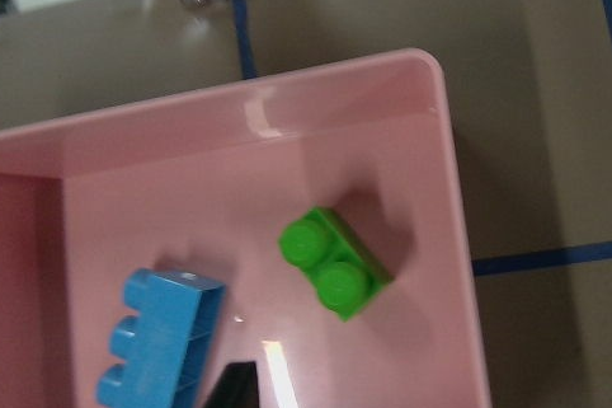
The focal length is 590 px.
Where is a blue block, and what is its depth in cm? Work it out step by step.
Location: (164, 343)
Opposite edges: (111, 340), (203, 364)
Size in pixels = √((203 − 111)² + (364 − 340)²) = 95 px
True size ≈ 5.9 cm
Depth = focal length × true size ÷ size in pixels = 590 × 5.9 ÷ 95 = 36.6 cm
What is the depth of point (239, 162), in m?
0.39
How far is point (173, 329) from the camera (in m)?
0.35
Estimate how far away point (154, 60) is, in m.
0.41
